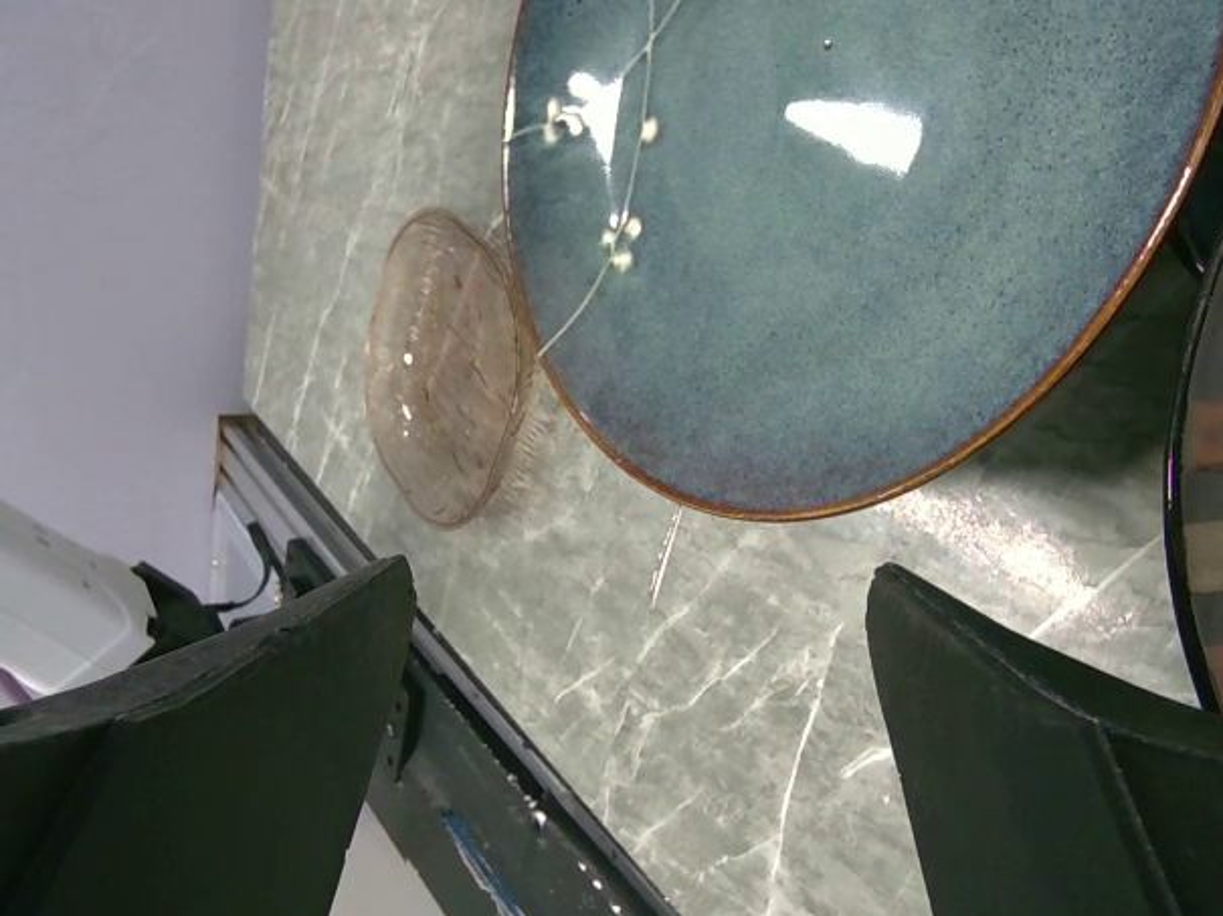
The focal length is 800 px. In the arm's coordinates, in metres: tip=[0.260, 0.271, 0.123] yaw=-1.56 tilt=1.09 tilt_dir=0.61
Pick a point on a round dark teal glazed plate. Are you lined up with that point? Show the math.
Round dark teal glazed plate: at (819, 233)
Going straight down, the gripper lands at: (938, 531)
Offset right in the picture ≈ -0.014 m
Offset up in the picture ≈ 0.079 m
Picture right, in the arm's axes = (cos(yaw), sin(yaw)) = (cos(-1.56), sin(-1.56)) = (0.011, -1.000)
Picture up, in the arm's axes = (-sin(yaw), cos(yaw)) = (1.000, 0.011)
Move = offset right · picture right + offset up · picture up = -0.014 · (0.011, -1.000) + 0.079 · (1.000, 0.011) = (0.079, 0.015) m
Goal = tip + move = (0.260, 0.271) + (0.079, 0.015) = (0.339, 0.286) m
Length of the move = √(0.079² + 0.015²) = 0.080 m
Lined up (within 0.02 m)? 0.080 ≥ 0.02, so no
